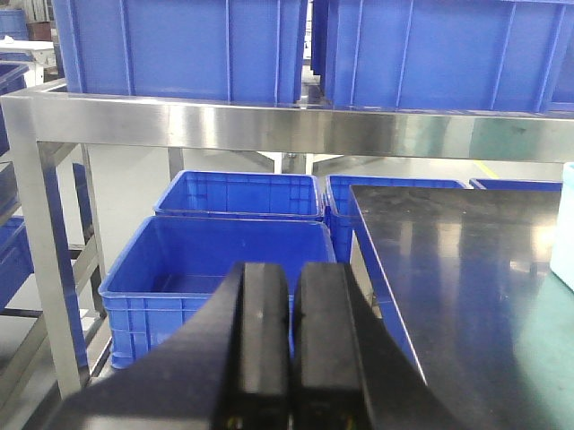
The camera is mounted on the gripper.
Query: Depth check: which is nearer the camera, the spot at column 499, row 364 or the spot at column 185, row 113? Answer in a sentence.
Result: Depth-wise, of the spot at column 499, row 364 and the spot at column 185, row 113, the nearer is the spot at column 499, row 364.
Query: Report the depth value at the spot at column 448, row 237. Answer in a sentence.
Result: The distance between the lens and the spot at column 448, row 237 is 20.8 inches.
Query: What's the camera's distance to the spot at column 192, row 62? Answer in a sentence.
Result: The z-distance from the camera to the spot at column 192, row 62 is 23.5 inches.
Query: Guess how far the spot at column 385, row 392 is from the lens. Answer in a sentence.
Result: The estimated depth of the spot at column 385, row 392 from the camera is 2.8 inches.
Query: Nearer to camera: the spot at column 246, row 302, or the spot at column 527, row 381? Answer in a sentence.
Result: Of the spot at column 246, row 302 and the spot at column 527, row 381, the shallower in depth is the spot at column 246, row 302.
Query: How far do you reckon the spot at column 192, row 62 is from the spot at column 499, row 364? Answer in a sentence.
Result: Measured point to point, the spot at column 192, row 62 and the spot at column 499, row 364 are 19.4 inches apart.
